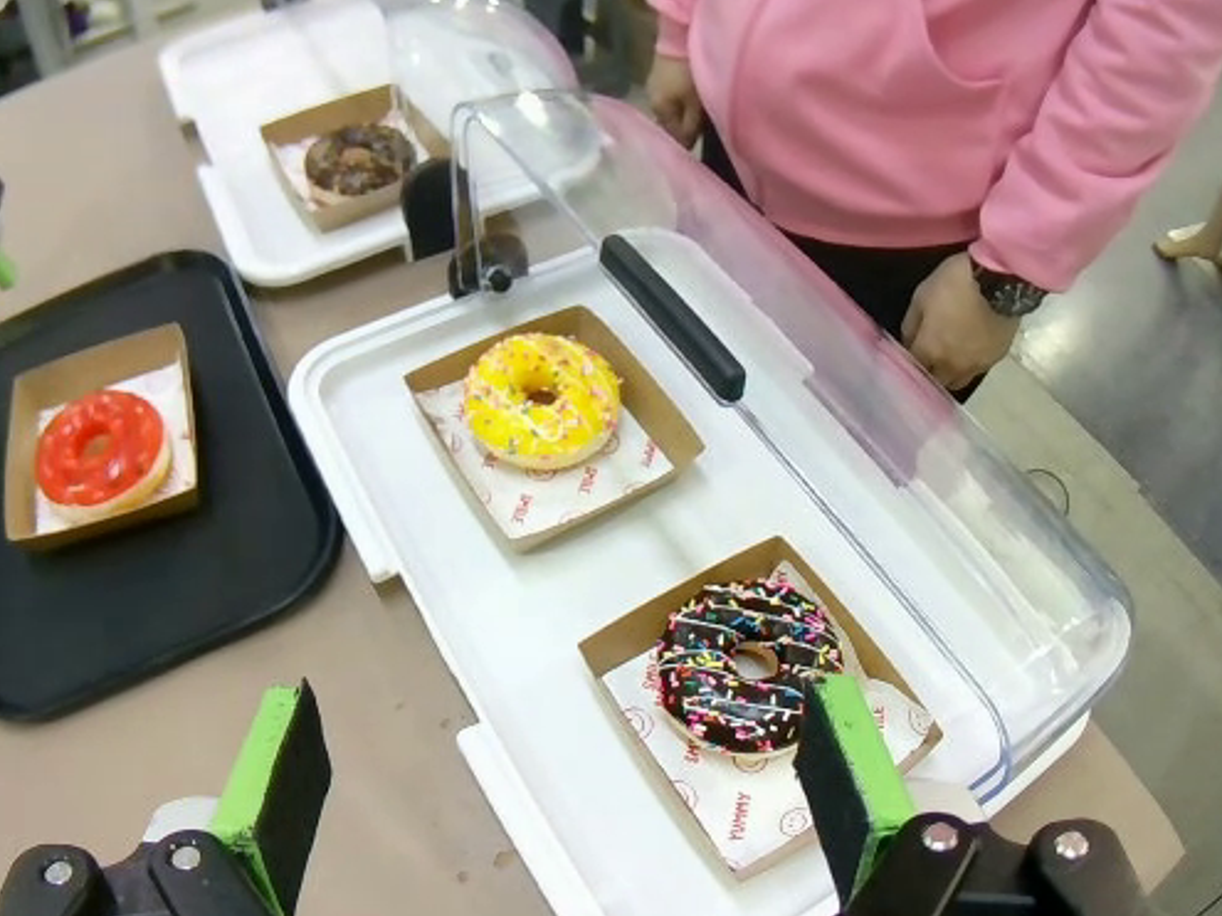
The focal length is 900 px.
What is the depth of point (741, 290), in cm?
40.6
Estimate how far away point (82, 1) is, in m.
2.784
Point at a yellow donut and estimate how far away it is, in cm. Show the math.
Pixel: (544, 398)
Edge pixels: (465, 401), (618, 401)
Size in pixels = 618 − 465 = 153 px
Actual size ≈ 9.1 cm
Depth = focal length × actual size ÷ size in pixels = 900 × 9.1 ÷ 153 = 53.5 cm
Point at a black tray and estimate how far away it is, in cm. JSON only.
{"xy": [60, 628], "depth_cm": 45.0}
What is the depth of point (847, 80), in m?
0.531
